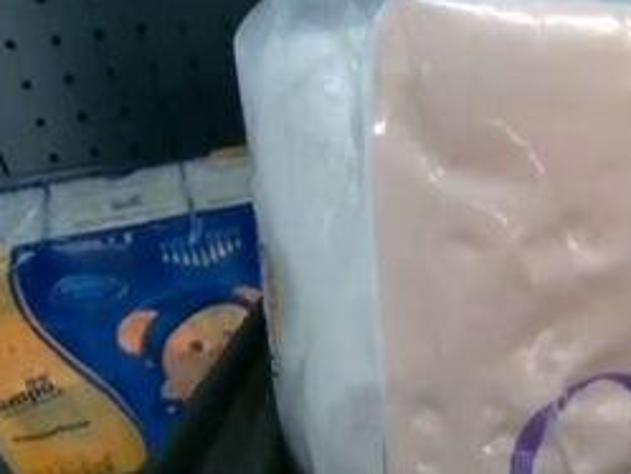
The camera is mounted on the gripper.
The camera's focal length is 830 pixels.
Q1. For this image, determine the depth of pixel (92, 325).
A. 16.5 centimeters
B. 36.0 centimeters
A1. B

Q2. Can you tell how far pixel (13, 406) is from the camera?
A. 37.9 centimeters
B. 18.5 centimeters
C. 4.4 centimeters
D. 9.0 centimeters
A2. A

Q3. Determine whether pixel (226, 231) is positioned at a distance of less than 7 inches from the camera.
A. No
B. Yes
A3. A

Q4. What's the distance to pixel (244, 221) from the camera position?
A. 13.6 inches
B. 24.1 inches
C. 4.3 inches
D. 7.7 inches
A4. A

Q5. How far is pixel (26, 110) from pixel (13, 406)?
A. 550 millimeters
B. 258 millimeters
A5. B

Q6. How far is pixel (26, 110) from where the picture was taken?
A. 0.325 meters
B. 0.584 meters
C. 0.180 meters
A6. B

